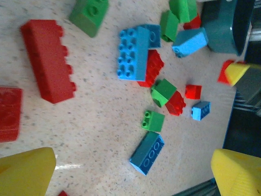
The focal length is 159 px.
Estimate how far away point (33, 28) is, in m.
0.110
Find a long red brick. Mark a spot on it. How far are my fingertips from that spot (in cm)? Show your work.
Where the fingertips would meet: pixel (132, 156), depth ≈ 9.3 cm
Long red brick: pixel (49, 61), depth ≈ 12.0 cm
Forward = object depth - fingertip depth = 12.0 - 9.3 = 2.7 cm
Right of the fingertips ≈ -6.3 cm
Down from the fingertips ≈ -6.2 cm
Distance = √(forward² + right² + down²) = √(2.7² + (-6.3)² + (-6.2)²) = 9.2 cm
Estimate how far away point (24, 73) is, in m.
0.137
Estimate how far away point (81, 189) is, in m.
0.198
